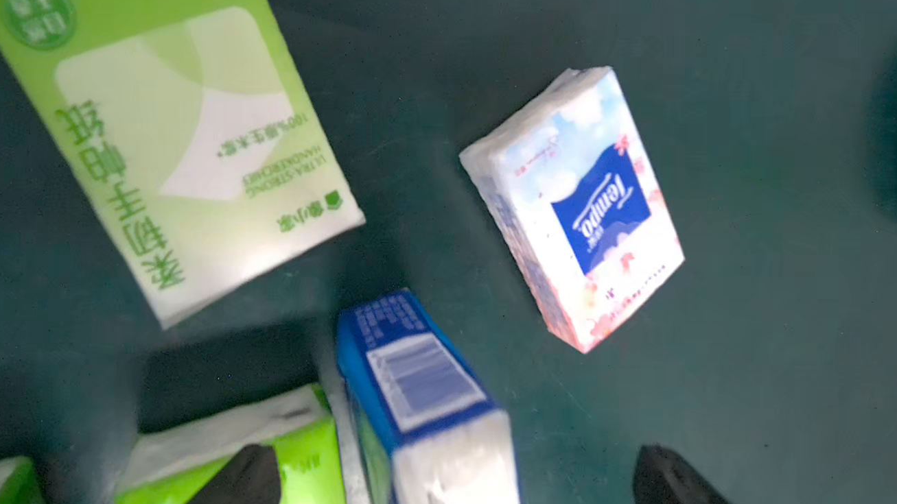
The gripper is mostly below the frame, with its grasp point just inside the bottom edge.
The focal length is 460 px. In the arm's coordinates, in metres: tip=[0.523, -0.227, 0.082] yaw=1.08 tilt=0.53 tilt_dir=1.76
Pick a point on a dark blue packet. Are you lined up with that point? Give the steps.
Dark blue packet: pixel (412, 378)
Spot straight below the gripper: (459, 477)
Gap right in the image ≈ -0.006 m
Gap up in the image ≈ 0.017 m
Image right, in the arm's axes = (cos(yaw), sin(yaw)) = (cos(1.08), sin(1.08)) = (0.471, 0.882)
Image up, in the arm's axes = (-sin(yaw), cos(yaw)) = (-0.882, 0.471)
Move = gap right × image right + gap up × image up = -0.006 × (0.471, 0.882) + 0.017 × (-0.882, 0.471) = (-0.018, 0.003) m
Goal = tip + move = (0.523, -0.227) + (-0.018, 0.003) = (0.505, -0.224) m
Distance to move = √((-0.018)² + 0.003²) = 0.018 m
Lined up (within 0.02 m)? 0.018 < 0.02, so yes
